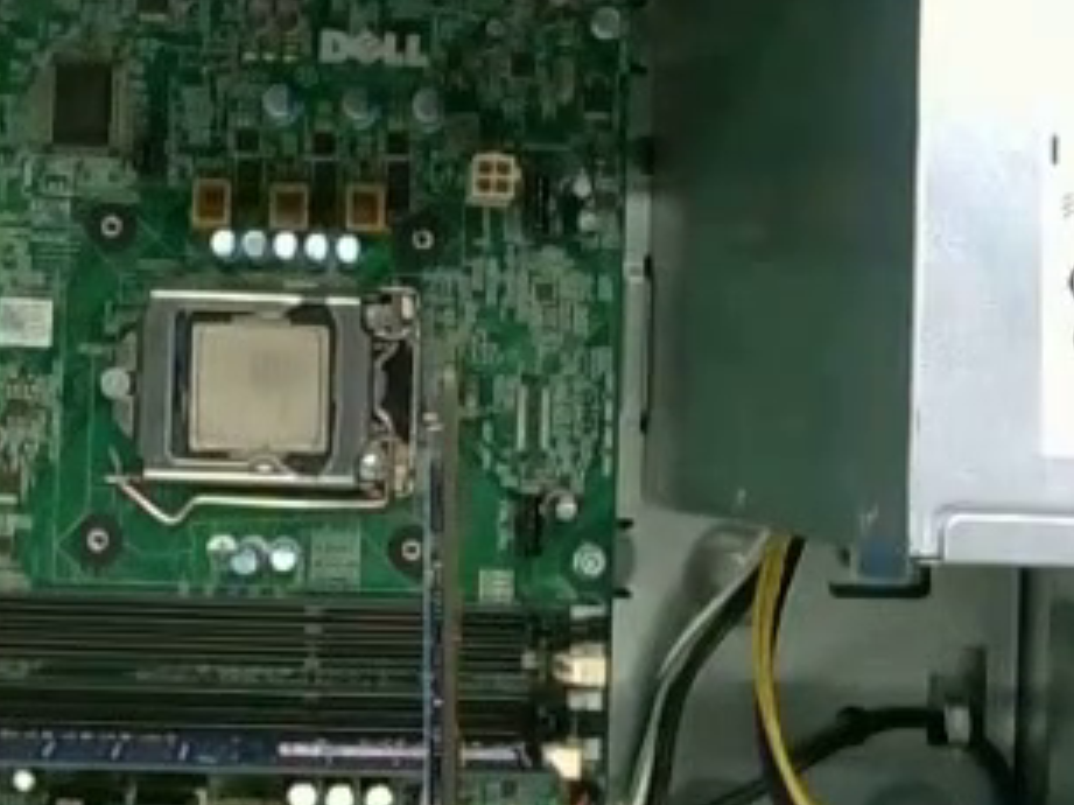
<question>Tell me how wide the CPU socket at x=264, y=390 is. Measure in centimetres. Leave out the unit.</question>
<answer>4.7</answer>
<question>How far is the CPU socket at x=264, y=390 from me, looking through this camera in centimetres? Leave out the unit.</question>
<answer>33.0</answer>
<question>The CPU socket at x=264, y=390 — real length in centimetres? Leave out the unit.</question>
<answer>6.7</answer>
